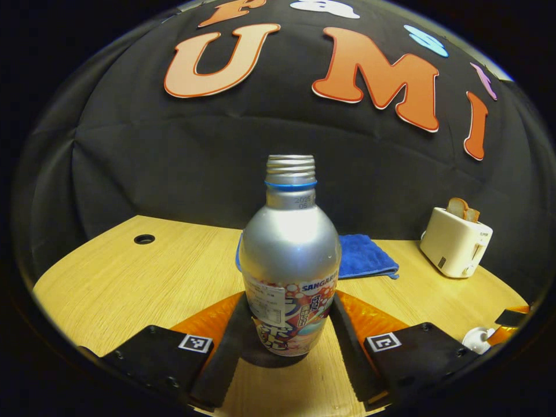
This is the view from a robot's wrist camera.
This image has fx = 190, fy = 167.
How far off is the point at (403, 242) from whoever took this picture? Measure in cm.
approximately 48.4 centimetres
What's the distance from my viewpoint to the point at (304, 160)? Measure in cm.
approximately 8.9 centimetres
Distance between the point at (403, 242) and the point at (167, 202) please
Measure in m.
approximately 0.714 metres
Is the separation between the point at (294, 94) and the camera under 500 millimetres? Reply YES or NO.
YES
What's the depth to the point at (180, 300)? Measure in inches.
approximately 8.2 inches
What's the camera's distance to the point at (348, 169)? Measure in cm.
approximately 40.6 centimetres
